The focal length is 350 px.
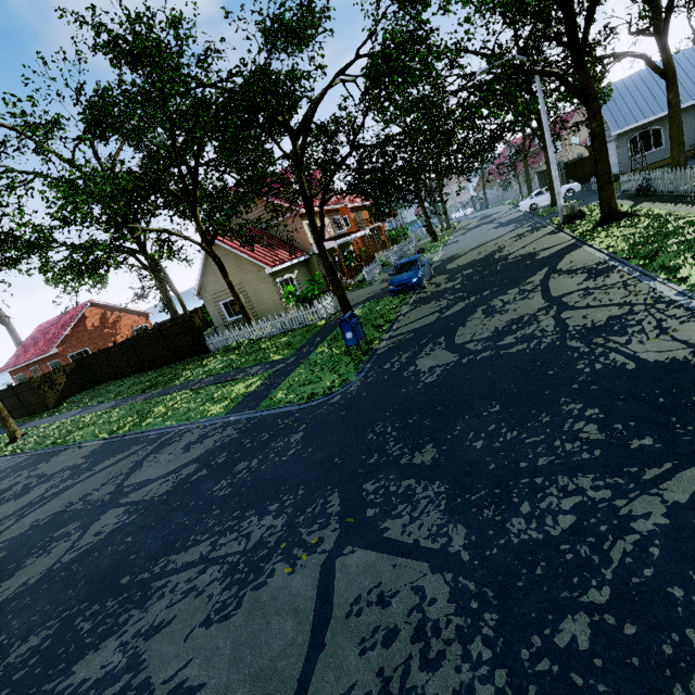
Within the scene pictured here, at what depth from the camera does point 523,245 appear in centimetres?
1744

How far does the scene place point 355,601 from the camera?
11.6 ft

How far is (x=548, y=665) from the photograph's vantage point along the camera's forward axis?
2.54 m

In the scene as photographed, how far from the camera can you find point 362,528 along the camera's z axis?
14.3ft

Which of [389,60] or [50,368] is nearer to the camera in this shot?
[389,60]

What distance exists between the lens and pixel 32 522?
322 inches

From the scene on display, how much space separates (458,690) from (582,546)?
5.38ft

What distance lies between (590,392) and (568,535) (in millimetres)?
2623

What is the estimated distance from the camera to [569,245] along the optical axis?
46.2ft

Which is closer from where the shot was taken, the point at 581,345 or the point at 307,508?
the point at 307,508

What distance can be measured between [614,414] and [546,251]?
12.1 m

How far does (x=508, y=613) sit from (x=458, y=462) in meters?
2.01

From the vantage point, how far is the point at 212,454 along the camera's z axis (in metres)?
8.03

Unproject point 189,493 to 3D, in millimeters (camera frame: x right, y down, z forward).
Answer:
(-3069, 2837, 6750)

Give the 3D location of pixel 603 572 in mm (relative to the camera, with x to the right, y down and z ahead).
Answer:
(2173, 1915, 2953)

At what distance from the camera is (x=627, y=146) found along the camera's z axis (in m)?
24.6

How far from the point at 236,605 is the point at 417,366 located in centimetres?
587

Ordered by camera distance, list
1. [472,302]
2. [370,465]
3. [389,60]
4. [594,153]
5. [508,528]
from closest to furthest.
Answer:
1. [508,528]
2. [370,465]
3. [389,60]
4. [472,302]
5. [594,153]

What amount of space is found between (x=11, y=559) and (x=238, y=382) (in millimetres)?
7054

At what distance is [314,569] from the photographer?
4055mm

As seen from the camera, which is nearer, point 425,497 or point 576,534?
point 576,534

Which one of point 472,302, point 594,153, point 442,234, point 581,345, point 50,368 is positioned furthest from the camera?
point 442,234

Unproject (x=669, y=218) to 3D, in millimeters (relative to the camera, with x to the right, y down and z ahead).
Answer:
(11025, -4406, 11898)
